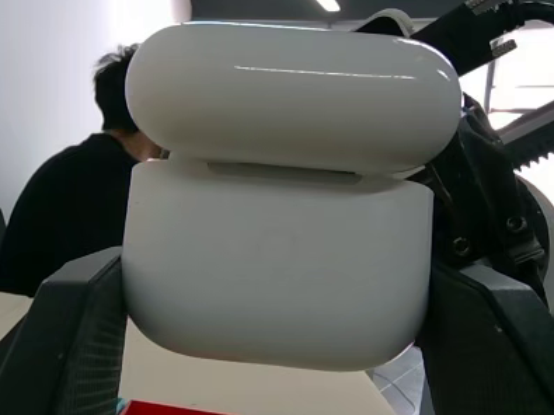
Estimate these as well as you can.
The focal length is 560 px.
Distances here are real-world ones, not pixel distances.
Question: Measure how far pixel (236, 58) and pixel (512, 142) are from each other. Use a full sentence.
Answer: The actual distance between pixel (236, 58) and pixel (512, 142) is close to 0.103 meters.

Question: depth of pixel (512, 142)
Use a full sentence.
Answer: Seen from the camera, pixel (512, 142) lies at a depth of 0.155 meters.

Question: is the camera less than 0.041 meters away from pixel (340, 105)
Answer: no

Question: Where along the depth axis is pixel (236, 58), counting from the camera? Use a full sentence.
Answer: Measured from the camera, pixel (236, 58) is 0.079 meters away.

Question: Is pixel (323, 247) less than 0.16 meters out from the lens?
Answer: yes

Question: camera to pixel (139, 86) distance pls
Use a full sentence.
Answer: The range from the camera to pixel (139, 86) is 0.082 meters.

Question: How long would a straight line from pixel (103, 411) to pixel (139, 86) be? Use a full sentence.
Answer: The Euclidean distance from pixel (103, 411) to pixel (139, 86) measures 0.048 meters.

